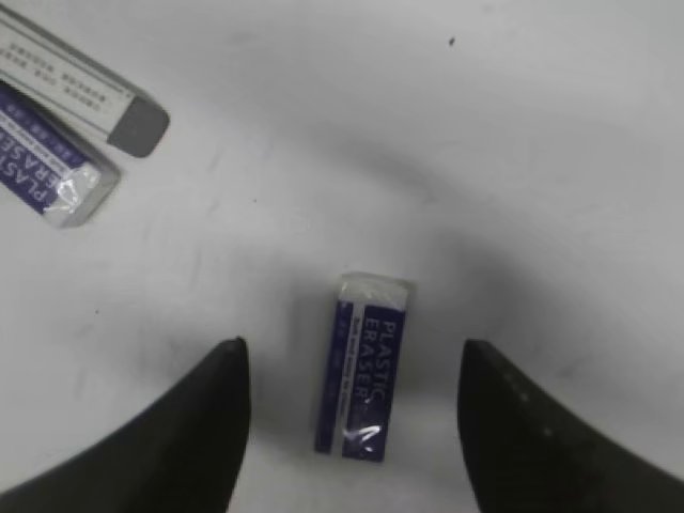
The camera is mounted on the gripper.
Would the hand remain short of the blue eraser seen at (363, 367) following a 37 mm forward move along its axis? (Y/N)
N
